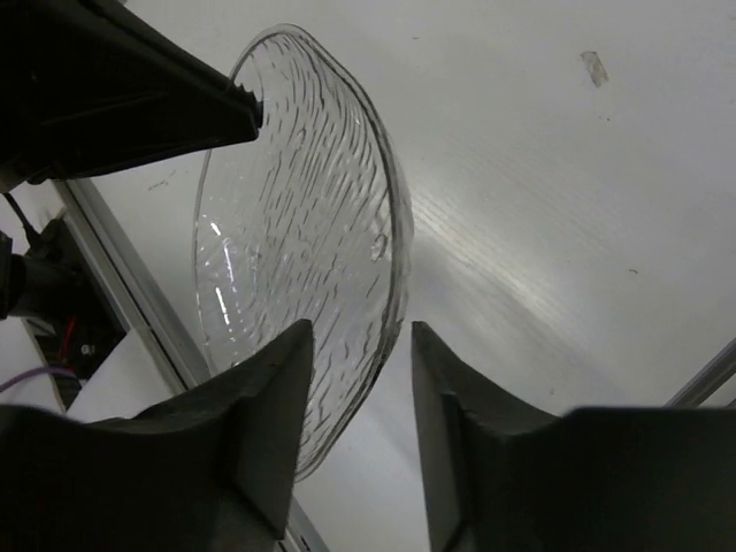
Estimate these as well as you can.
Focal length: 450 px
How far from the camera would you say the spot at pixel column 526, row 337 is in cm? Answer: 29.9
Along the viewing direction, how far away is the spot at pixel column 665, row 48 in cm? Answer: 30.2
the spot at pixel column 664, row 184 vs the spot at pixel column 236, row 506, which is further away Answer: spot at pixel column 664, row 184
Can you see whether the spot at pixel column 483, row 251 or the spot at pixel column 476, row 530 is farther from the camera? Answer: spot at pixel column 483, row 251
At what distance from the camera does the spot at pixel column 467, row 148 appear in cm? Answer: 34.4
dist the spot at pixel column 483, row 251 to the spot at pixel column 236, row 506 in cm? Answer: 27.5
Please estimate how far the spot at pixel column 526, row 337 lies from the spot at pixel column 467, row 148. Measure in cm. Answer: 14.8
